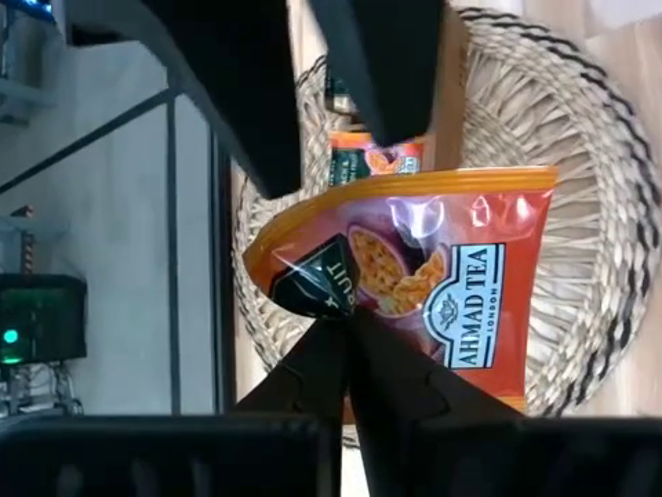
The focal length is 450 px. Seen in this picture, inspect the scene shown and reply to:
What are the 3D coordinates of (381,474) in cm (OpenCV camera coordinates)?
(0.9, 3.9, 7.6)

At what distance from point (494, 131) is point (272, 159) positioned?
266mm

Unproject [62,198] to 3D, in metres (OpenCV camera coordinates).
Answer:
(-1.674, -0.314, 2.691)

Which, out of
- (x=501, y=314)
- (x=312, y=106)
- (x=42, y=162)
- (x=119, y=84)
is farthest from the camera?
(x=42, y=162)

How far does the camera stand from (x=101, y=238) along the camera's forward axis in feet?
7.781

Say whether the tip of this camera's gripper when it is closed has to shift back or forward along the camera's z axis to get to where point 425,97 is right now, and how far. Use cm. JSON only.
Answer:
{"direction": "back", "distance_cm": 3.7}

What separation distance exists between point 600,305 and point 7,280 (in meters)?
2.622

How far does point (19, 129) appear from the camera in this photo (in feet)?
10.386

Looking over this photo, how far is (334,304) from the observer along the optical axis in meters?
0.100

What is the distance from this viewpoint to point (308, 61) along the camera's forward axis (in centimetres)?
45.3

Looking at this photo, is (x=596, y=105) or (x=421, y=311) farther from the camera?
(x=596, y=105)

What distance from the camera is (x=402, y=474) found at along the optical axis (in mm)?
65

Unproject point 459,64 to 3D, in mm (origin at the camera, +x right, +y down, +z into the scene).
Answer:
(95, -137, 338)

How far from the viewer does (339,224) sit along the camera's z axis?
9.7 cm

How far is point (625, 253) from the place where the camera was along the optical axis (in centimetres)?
27.9

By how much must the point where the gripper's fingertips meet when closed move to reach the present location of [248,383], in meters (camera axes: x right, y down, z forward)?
(-0.093, 0.125, 0.366)

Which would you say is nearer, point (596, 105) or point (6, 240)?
point (596, 105)

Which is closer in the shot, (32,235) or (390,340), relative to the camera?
(390,340)

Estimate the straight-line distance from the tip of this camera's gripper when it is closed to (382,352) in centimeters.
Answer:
3.0

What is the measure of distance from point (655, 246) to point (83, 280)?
272.7cm

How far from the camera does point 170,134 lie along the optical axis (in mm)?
2048

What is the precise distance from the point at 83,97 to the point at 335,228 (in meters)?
3.047

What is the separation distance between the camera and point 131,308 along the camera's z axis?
2159mm

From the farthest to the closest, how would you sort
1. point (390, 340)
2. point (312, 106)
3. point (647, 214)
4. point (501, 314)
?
point (312, 106) → point (647, 214) → point (501, 314) → point (390, 340)

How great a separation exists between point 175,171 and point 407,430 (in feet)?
6.900

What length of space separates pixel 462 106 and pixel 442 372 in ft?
1.019

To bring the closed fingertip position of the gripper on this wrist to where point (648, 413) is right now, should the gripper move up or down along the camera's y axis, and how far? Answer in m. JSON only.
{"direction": "down", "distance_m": 0.078}
